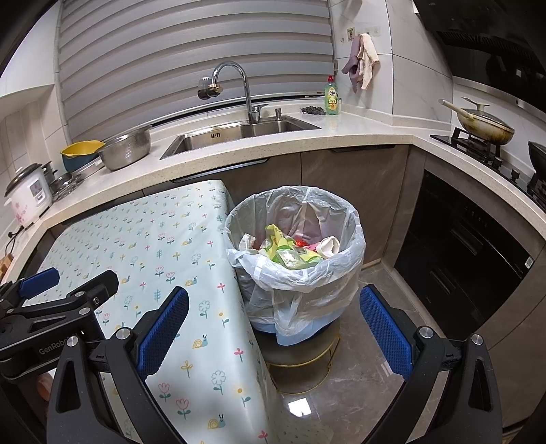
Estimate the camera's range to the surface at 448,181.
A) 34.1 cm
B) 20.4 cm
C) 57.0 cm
C)
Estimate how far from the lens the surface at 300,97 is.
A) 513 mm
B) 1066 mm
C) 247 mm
B)
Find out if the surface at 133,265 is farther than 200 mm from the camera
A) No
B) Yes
B)
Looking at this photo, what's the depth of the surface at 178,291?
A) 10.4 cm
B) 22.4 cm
A)
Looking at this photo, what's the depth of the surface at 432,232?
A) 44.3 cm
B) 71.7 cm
B)
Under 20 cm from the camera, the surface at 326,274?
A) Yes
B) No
B)
